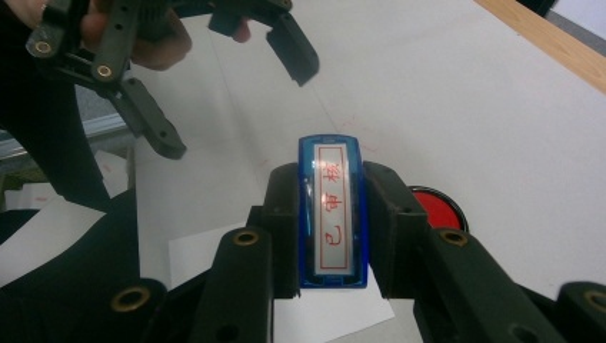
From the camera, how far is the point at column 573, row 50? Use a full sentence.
From the lens, the point at column 573, row 50 is about 42.5 centimeters away.

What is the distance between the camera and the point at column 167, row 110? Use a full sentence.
From the viewpoint of this photo, the point at column 167, row 110 is 34.1 centimeters away.

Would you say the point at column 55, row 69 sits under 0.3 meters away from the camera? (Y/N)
Y.

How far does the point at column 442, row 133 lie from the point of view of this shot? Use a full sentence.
In this image, the depth of the point at column 442, row 133 is roughly 31.6 centimeters.

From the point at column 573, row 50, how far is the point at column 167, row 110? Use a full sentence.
The straight-line distance between the point at column 573, row 50 and the point at column 167, row 110 is 53.8 centimeters.

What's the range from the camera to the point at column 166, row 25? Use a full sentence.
Along the camera's viewing axis, the point at column 166, row 25 is 20.2 centimeters out.

